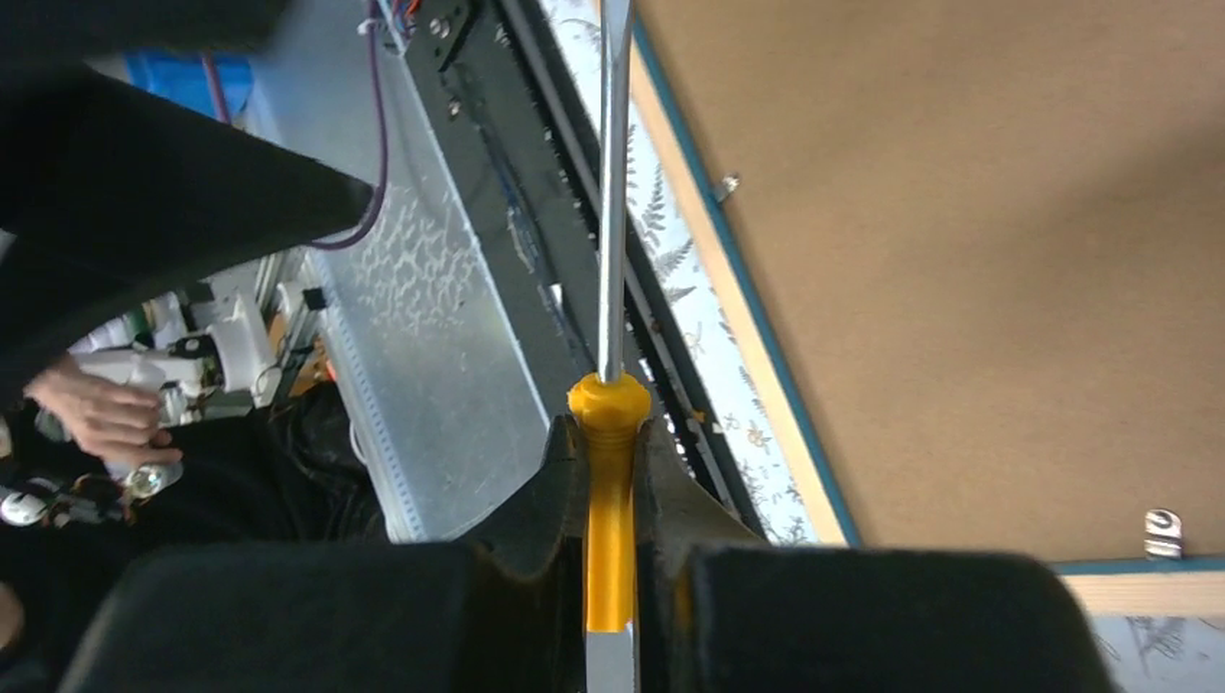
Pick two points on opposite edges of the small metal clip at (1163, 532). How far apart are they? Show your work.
Real size ≈ 1.6 cm
Edge pixels: (1163, 510), (1163, 558)
Size in pixels = 558 - 510 = 48 px
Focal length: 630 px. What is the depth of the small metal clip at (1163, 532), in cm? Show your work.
Distance from the camera = focal length * real size / size in pixels = 630 * 1.6 / 48 = 21.0 cm
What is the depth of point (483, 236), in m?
0.476
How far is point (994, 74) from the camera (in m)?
0.208
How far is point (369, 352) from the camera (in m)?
0.721
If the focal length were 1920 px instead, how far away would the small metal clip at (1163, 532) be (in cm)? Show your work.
Distance from the camera = focal length * real size / size in pixels = 1920 * 1.6 / 48 = 64.0 cm
